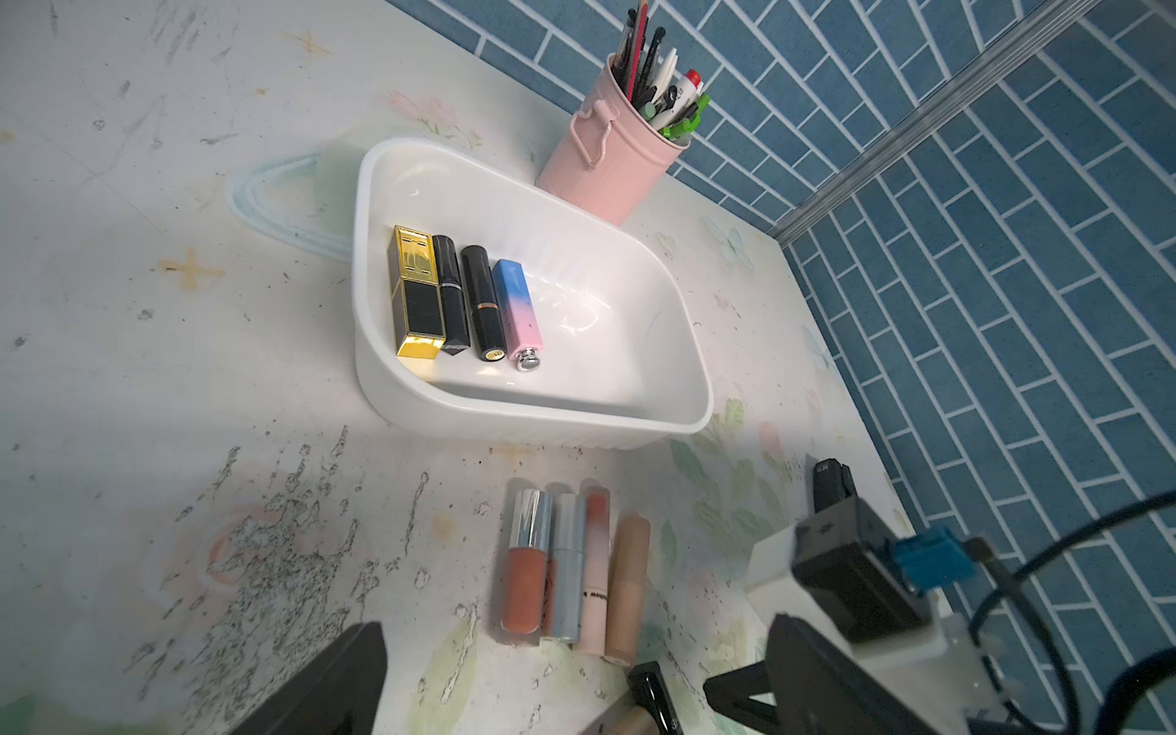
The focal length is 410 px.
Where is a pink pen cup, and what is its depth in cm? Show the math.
Location: (610, 159)
Opposite edges: (571, 119), (661, 175)
Apparent size = sqrt((661 - 571)^2 + (175 - 119)^2) = 106 px
Real size ≈ 8.9 cm
Distance from the camera = focal length * real size / apparent size = 410 * 8.9 / 106 = 34.4 cm
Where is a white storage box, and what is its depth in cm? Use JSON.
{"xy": [618, 389], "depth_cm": 34.9}
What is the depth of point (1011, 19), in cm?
55.8
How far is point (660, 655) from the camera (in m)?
0.270
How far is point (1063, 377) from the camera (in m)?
0.527
